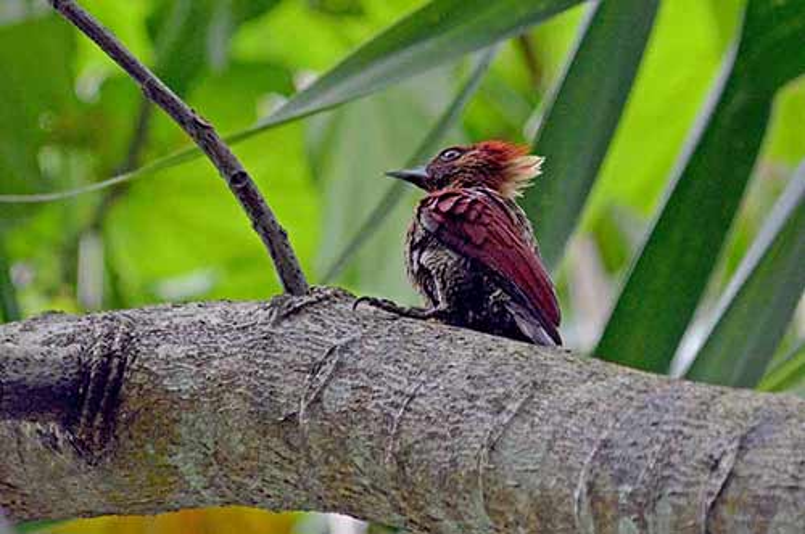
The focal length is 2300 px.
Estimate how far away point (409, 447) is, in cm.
160.0
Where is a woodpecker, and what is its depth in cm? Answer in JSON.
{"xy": [478, 245], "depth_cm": 200.1}
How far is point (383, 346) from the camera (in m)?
1.67
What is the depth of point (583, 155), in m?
2.19
